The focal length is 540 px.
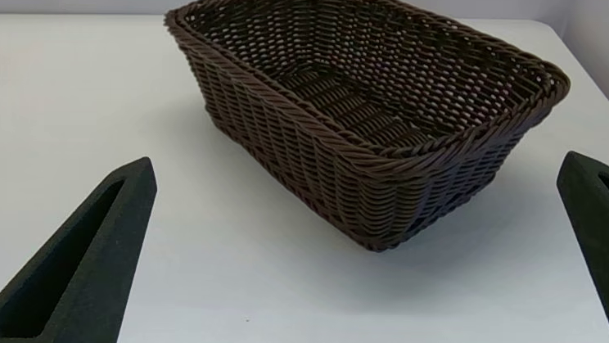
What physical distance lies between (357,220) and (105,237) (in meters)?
0.321

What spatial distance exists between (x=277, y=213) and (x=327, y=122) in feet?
0.403

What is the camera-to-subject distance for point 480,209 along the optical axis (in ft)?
1.592

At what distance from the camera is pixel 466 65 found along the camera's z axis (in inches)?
20.33

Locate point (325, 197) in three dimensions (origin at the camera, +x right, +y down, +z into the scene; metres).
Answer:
(0.016, 0.021, 0.426)

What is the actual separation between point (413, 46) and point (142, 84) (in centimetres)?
31.1

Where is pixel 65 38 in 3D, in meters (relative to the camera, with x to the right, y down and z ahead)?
(-0.334, -0.187, 0.717)

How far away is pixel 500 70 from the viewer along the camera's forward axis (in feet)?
1.610

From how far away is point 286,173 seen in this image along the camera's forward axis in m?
0.466

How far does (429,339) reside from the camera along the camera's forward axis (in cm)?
36.4

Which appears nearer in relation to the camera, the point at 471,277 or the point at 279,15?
the point at 471,277

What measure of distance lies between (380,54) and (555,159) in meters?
0.215

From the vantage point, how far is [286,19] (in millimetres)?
623

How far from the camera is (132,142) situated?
52.3 cm

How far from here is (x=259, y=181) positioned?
49.0 cm

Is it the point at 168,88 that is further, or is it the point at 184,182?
the point at 168,88

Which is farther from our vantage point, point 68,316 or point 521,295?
point 521,295

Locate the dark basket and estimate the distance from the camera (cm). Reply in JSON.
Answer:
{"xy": [367, 101], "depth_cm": 61.4}
